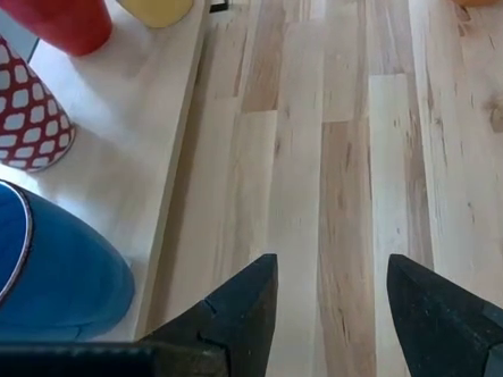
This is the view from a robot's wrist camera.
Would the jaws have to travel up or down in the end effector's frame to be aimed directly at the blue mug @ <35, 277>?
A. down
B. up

A.

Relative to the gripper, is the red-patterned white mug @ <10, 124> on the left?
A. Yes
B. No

A.

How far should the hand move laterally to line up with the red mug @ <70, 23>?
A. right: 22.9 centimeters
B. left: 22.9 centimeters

B.

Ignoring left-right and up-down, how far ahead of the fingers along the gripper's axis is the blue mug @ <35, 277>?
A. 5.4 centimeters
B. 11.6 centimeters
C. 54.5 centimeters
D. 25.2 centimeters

A.

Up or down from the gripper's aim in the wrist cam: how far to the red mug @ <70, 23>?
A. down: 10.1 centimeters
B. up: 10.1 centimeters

B.

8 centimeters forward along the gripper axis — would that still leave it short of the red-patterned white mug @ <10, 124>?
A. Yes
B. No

A.

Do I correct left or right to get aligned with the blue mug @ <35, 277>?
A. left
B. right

A.

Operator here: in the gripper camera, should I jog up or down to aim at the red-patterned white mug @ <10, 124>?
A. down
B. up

B.

